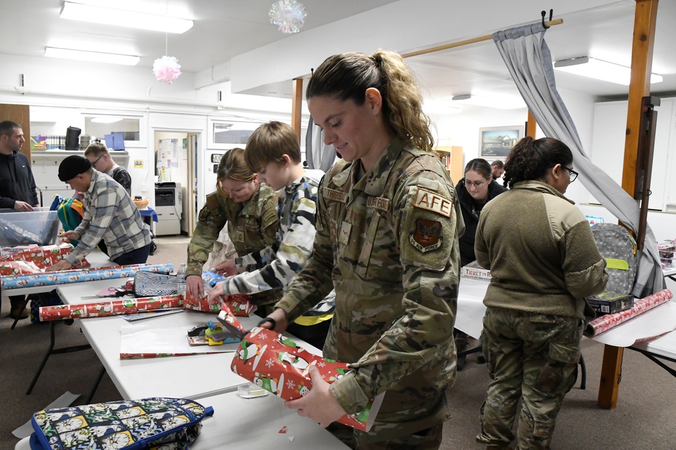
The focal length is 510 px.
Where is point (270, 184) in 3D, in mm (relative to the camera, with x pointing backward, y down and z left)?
(-2072, -166, 275)

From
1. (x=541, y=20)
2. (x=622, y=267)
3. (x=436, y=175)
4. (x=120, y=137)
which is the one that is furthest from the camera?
(x=120, y=137)

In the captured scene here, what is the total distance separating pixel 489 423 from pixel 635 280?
1.37 m

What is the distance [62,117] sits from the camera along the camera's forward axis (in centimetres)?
905

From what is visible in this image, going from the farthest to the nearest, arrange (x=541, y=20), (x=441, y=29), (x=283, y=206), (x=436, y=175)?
(x=441, y=29), (x=541, y=20), (x=283, y=206), (x=436, y=175)

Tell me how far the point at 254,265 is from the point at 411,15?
3.53 metres

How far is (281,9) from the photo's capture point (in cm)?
385

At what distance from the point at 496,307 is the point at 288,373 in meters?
1.47

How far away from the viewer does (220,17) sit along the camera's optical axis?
6.06 m

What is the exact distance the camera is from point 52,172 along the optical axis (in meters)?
9.05

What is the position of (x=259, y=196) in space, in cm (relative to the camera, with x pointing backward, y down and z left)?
(-237, -13, 36)

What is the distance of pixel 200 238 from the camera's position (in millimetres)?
2496

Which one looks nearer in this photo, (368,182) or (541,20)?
(368,182)

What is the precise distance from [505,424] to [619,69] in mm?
5498

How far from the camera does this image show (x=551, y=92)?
11.3 ft

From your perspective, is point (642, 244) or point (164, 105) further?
point (164, 105)

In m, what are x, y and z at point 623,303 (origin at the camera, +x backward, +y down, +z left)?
(-2.61, 0.40, -1.46)

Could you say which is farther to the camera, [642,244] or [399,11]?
[399,11]

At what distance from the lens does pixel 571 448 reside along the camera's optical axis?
2.88m

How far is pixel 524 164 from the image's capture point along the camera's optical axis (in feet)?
7.71

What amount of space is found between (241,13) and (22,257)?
376cm

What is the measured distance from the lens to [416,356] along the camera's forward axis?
1021 mm

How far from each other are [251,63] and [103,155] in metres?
3.05
